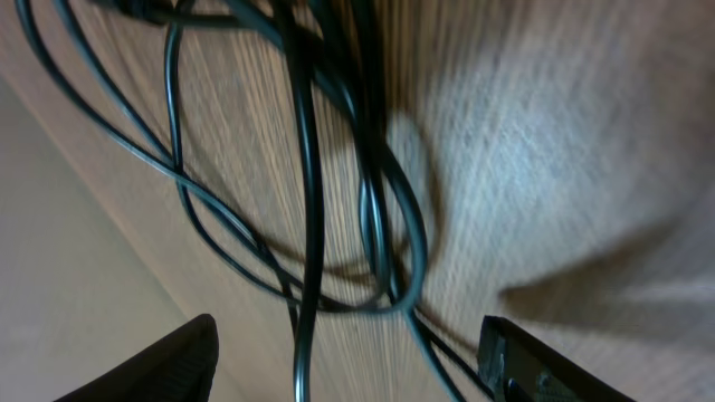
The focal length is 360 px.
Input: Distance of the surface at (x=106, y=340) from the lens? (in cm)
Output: 37.5
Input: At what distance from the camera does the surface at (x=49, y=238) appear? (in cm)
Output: 29.8
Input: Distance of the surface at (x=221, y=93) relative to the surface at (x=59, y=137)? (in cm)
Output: 23.5
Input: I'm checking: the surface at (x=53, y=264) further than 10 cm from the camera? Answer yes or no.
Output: yes
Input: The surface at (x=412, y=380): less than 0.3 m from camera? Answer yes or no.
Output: yes
